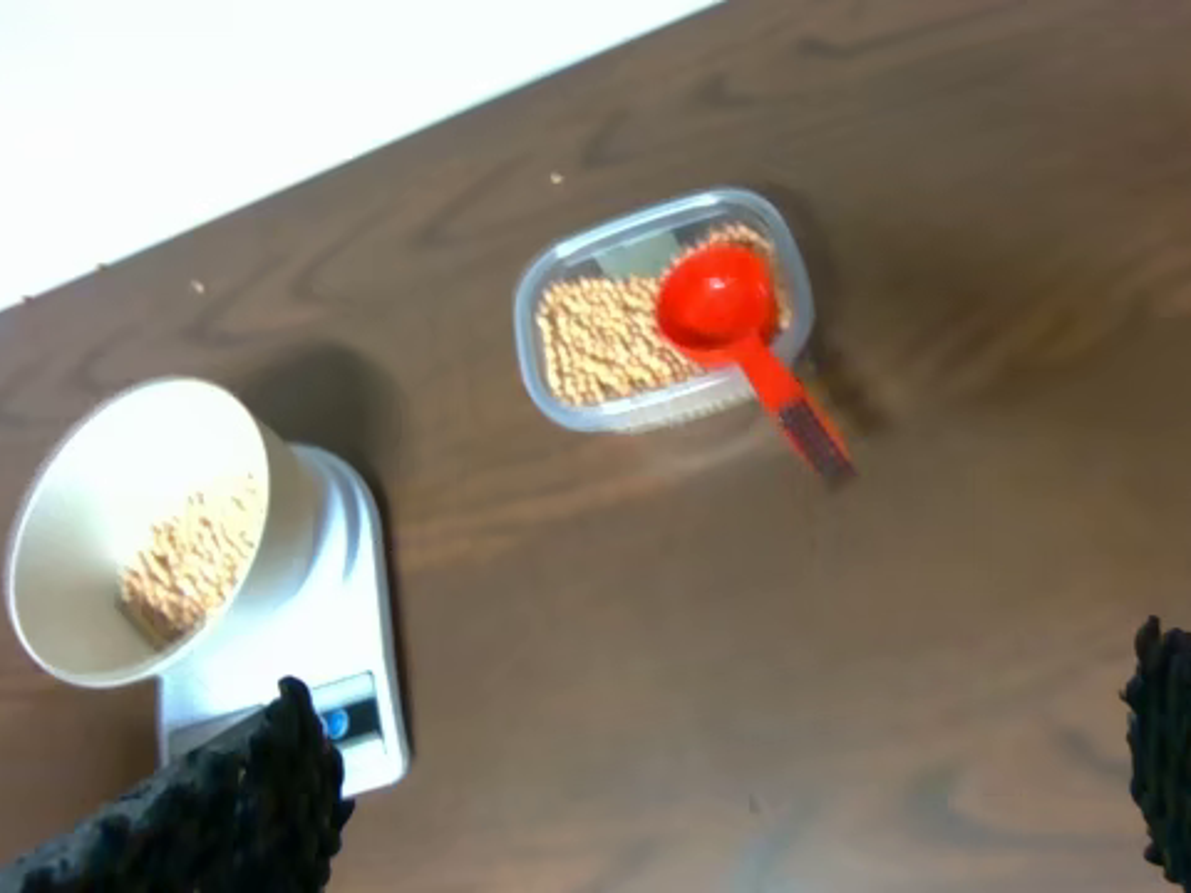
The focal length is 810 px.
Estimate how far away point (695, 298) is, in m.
0.446
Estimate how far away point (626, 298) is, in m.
0.475
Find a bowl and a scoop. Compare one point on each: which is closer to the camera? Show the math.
Bowl: at (172, 437), depth ≈ 48.7 cm
Scoop: at (718, 318), depth ≈ 44.1 cm
Compare the depths: 44.1 < 48.7
Closer to the camera: scoop
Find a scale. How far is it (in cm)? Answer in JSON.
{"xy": [326, 641], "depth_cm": 47.0}
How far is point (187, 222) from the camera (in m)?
0.647
